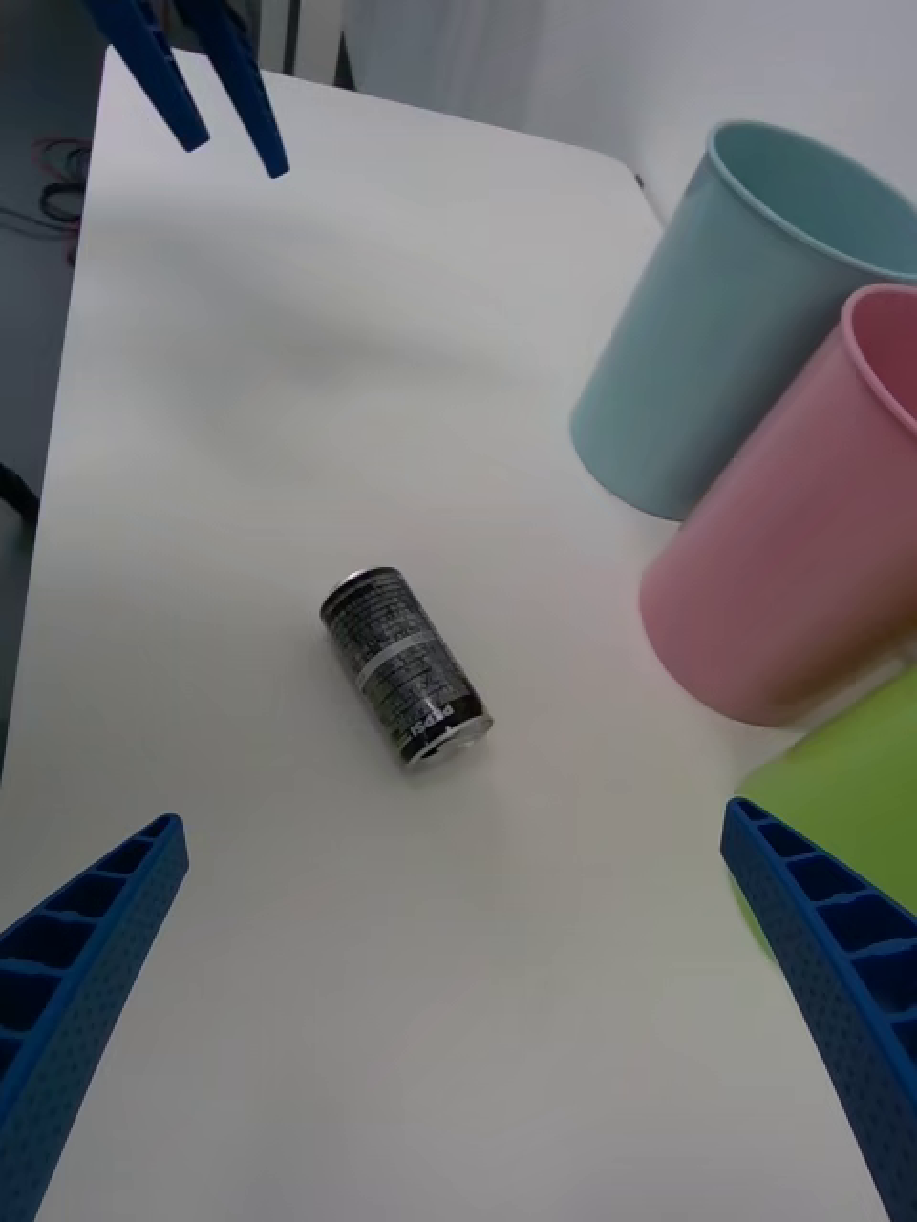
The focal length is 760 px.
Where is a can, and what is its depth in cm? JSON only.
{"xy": [402, 667], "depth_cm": 37.9}
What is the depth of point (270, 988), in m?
0.325
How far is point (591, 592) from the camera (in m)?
0.513
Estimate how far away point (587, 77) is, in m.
1.057
